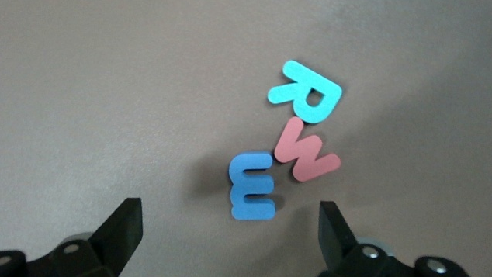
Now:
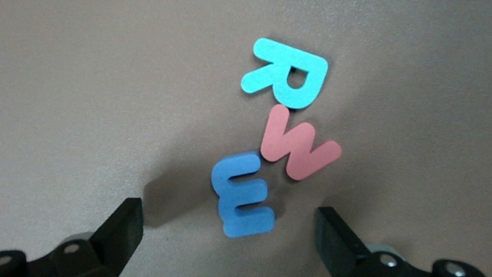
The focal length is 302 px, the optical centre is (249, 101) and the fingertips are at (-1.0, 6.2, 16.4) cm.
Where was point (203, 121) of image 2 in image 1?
[229, 119]
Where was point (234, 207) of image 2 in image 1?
[244, 194]
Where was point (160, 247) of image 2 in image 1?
[173, 218]
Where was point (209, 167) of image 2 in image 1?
[228, 158]
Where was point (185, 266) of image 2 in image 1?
[191, 237]
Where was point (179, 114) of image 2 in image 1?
[210, 110]
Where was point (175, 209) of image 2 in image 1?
[192, 189]
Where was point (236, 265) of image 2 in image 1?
[235, 244]
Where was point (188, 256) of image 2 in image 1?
[195, 229]
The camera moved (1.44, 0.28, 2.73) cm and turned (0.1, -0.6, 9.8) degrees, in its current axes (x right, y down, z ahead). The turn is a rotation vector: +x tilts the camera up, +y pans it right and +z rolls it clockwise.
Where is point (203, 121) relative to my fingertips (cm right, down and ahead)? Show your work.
Same point in image 1: (229, 119)
Lens distortion: small
Without the rotation = (229, 119) rotated by (-0.1, 0.6, -9.8) degrees = (236, 122)
Disparity in x = 236 - 203 = 33 px
Pixels from centre = 236 - 249 = -13 px
Depth = (focal length * move right - pixels from centre * move ahead) / disparity = (302 * 1.44 - (-13) * 2.73) / 33 = (434.88 - (-35.49)) / 33 = 470.37 / 33 = 14.3 cm
Right of the camera = (x - centre x) * depth / focal length = (203 - 249) * 14.3 / 302 = -2.2 cm
Down from the camera = (y - centre y) * depth / focal length = (121 - 101) * 14.3 / 302 = 0.9 cm
From the fingertips = (right, down, depth) - fingertips = (-2.2, 0.9, 14.3) - (-1.0, 6.2, 16.4) = (-1.2, -5.3, -2.1) cm
Between the fingers? no
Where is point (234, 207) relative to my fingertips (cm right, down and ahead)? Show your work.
Same point in image 1: (244, 194)
Lens distortion: small
Without the rotation = (244, 194) rotated by (-0.1, 0.6, -9.8) degrees = (263, 194)
Disparity in x = 263 - 234 = 29 px
Pixels from centre = 263 - 249 = 14 px
Depth = (focal length * move right - pixels from centre * move ahead) / disparity = (302 * 1.44 - 14 * 2.73) / 29 = (434.88 - 38.22) / 29 = 396.66 / 29 = 13.7 cm
Right of the camera = (x - centre x) * depth / focal length = (234 - 249) * 13.7 / 302 = -0.7 cm
Down from the camera = (y - centre y) * depth / focal length = (207 - 101) * 13.7 / 302 = 4.8 cm
From the fingertips = (right, down, depth) - fingertips = (-0.7, 4.8, 13.7) - (-1.0, 6.2, 16.4) = (0.3, -1.4, -2.7) cm
Between the fingers? maybe
